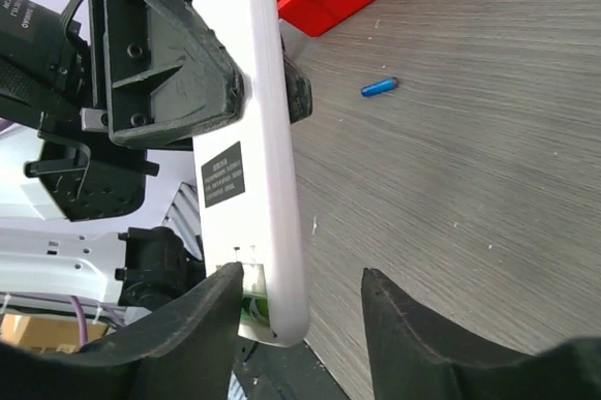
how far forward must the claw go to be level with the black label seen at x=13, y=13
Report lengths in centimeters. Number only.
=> 13.8
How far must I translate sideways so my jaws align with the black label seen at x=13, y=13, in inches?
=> left 6.0
